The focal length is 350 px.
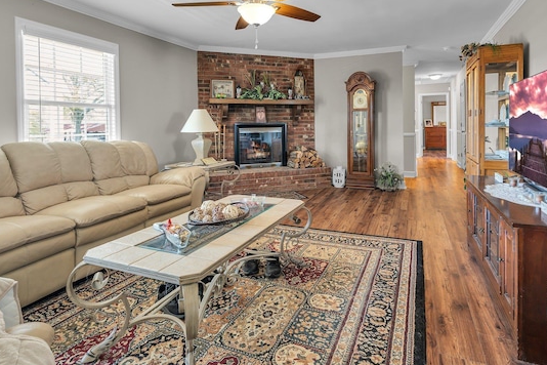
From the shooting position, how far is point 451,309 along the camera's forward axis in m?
2.20

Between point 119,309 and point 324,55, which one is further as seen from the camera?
point 324,55

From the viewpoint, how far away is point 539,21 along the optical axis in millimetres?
3277

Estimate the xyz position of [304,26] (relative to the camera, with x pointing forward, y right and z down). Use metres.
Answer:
(4.60, 0.41, -2.09)

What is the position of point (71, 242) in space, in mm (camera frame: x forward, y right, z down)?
(2439, -1452, 429)

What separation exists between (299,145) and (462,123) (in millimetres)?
4290

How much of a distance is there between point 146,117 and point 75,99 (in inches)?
40.6

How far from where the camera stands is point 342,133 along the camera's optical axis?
6447 millimetres

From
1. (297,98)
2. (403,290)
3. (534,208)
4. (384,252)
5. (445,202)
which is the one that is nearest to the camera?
(534,208)

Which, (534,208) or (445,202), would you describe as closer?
(534,208)

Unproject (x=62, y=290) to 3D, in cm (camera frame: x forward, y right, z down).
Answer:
(244, -151, 77)

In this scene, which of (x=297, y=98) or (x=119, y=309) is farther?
(x=297, y=98)

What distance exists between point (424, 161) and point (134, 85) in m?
8.59

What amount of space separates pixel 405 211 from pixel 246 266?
8.93ft

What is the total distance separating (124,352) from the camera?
1.74 m

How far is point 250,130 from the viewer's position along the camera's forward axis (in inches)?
240

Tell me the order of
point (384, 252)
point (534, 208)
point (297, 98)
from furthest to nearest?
1. point (297, 98)
2. point (384, 252)
3. point (534, 208)

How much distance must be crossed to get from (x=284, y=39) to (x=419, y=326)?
14.7 ft

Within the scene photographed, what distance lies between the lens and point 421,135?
11.6 meters

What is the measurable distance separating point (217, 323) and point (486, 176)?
270 centimetres

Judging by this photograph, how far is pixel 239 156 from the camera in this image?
5.99 meters

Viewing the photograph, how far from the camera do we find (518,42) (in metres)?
3.83

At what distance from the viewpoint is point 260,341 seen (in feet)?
6.04
